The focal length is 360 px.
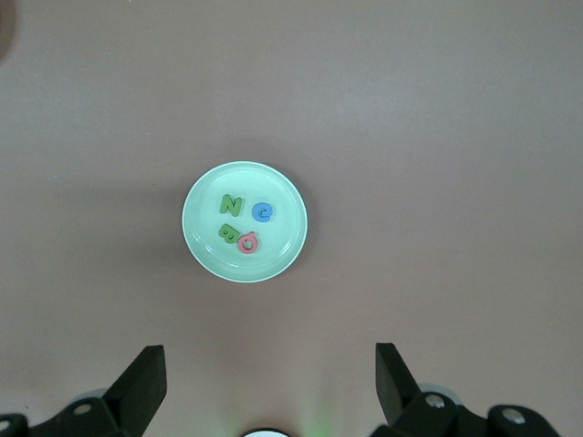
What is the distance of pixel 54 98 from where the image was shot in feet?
1.817

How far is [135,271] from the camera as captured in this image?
0.612 meters

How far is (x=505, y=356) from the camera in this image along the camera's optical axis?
63.4 centimetres

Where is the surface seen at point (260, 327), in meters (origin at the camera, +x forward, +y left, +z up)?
(0.630, 0.055, -0.192)

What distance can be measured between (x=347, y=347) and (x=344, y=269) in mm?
149

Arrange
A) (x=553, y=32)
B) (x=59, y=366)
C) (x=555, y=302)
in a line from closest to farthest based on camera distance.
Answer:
(x=553, y=32) → (x=555, y=302) → (x=59, y=366)

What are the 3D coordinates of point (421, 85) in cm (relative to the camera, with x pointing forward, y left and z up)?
(53.9, -19.8, 20.3)

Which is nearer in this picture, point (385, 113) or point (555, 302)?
point (385, 113)

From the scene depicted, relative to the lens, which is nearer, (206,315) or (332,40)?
(332,40)

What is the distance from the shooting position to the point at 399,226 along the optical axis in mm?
587

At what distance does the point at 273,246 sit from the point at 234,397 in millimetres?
307

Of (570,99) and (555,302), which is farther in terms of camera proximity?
(555,302)

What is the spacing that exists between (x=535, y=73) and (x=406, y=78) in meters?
0.195

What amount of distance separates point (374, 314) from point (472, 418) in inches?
21.15

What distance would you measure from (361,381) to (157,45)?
0.660 m

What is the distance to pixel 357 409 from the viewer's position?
0.662 m

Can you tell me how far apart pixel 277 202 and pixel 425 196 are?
0.784 feet

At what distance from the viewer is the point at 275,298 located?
24.34 inches

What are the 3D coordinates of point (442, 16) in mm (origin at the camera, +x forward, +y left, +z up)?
(518, -222, 298)

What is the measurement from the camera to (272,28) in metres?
0.526

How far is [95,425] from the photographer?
9.6cm

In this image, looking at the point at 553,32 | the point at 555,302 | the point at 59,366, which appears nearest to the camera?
the point at 553,32

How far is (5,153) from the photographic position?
573 mm
